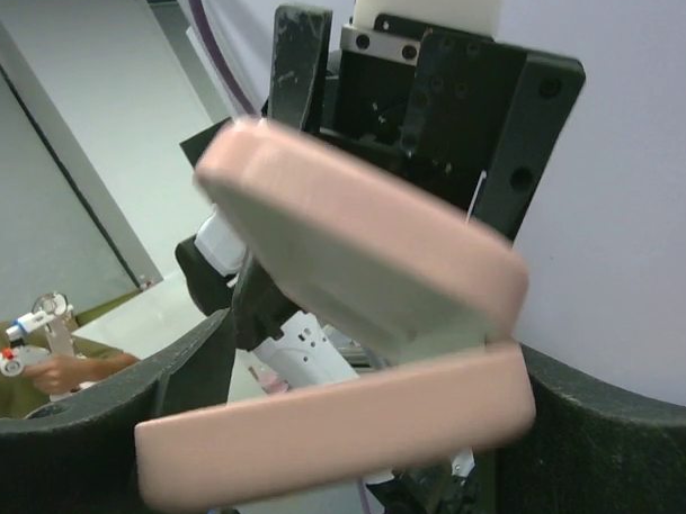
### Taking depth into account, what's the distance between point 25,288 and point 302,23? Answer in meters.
2.435 m

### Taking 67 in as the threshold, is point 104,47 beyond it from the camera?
yep

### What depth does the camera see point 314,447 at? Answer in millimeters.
67 mm

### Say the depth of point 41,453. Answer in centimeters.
3.5 cm

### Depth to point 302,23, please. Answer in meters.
0.168 m

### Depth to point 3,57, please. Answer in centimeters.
212.1 cm

